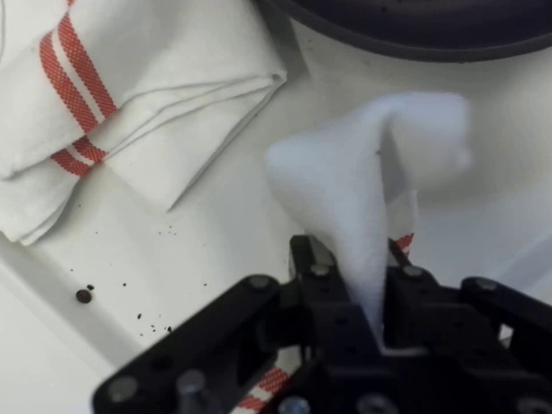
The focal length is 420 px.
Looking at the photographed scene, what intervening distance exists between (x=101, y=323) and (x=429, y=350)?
0.248 meters

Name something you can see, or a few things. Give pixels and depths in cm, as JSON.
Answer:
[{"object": "white towel", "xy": [348, 172], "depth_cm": 14.4}]

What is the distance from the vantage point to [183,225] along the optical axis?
0.929 feet

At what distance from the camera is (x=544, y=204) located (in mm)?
287

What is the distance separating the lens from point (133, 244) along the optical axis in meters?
0.285

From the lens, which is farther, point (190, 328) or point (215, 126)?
point (215, 126)

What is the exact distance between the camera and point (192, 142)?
0.856ft

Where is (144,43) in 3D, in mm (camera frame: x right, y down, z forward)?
(-71, -89, 227)

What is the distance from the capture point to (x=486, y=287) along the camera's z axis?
4.92 inches

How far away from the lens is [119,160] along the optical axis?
0.266 meters

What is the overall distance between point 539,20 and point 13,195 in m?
0.310

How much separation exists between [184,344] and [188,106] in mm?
185

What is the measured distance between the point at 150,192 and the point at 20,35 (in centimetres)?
11.9

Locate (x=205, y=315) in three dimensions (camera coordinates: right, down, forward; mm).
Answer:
(-18, 27, 105)

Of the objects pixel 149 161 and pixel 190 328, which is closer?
pixel 190 328

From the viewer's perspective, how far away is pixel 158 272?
290 mm

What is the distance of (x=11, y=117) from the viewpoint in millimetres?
217
